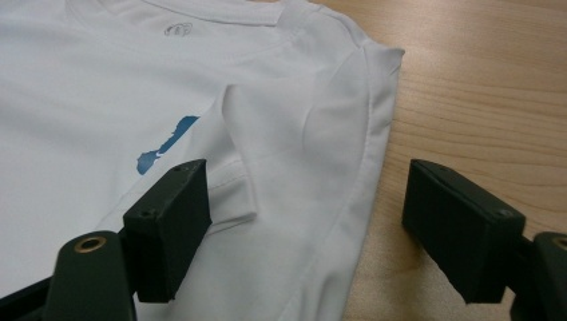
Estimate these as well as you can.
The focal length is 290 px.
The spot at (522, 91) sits 13.2 centimetres from the camera.
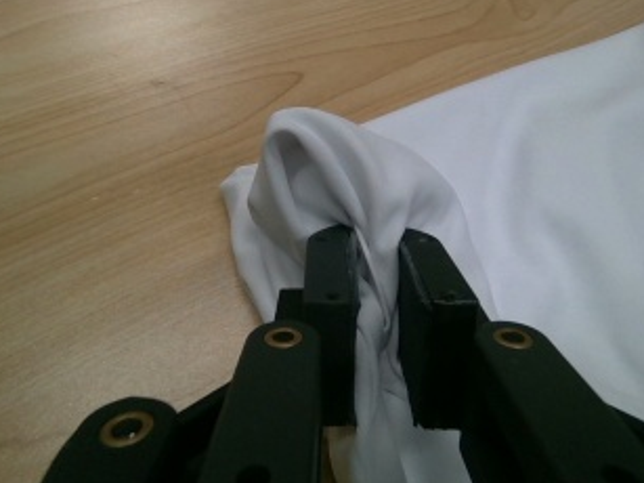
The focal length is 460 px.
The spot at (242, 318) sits 11.3 centimetres from the camera.
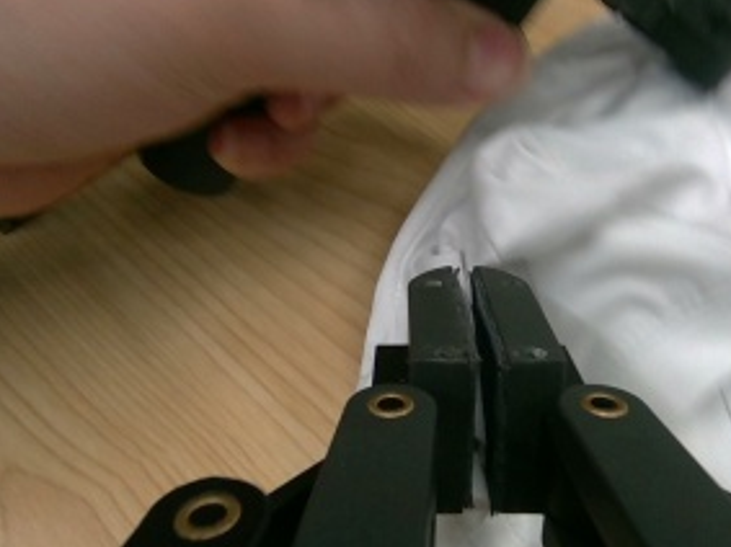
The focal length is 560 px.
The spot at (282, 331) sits 14.8 centimetres from the camera.
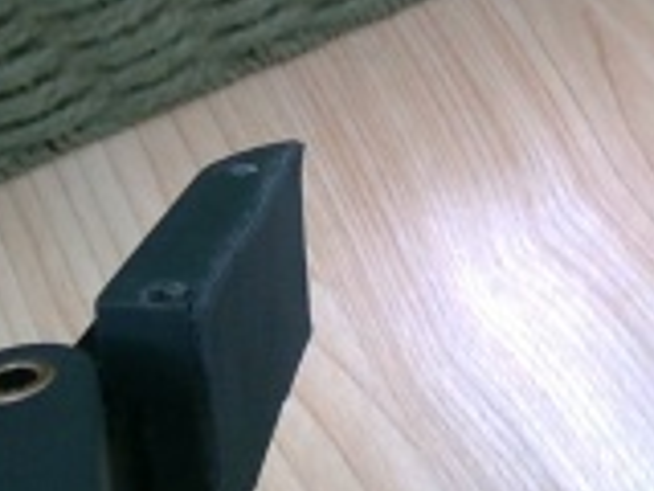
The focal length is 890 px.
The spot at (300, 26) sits 21.8 centimetres from the camera.
